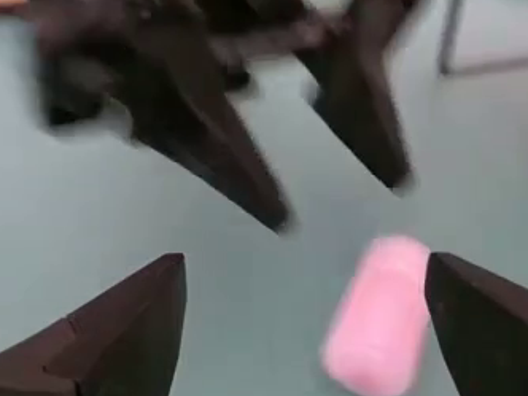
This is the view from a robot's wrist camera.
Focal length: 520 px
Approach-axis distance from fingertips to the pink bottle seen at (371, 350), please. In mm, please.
53 mm
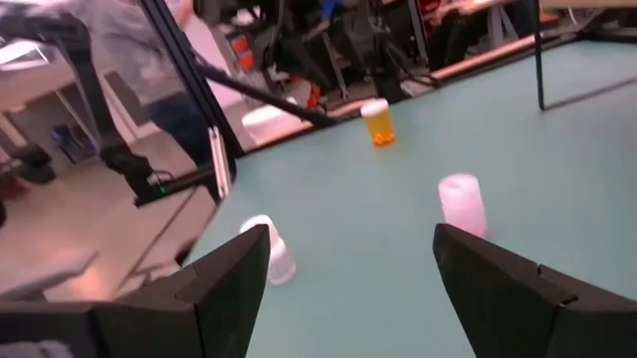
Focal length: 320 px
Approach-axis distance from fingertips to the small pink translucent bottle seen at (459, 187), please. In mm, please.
149 mm
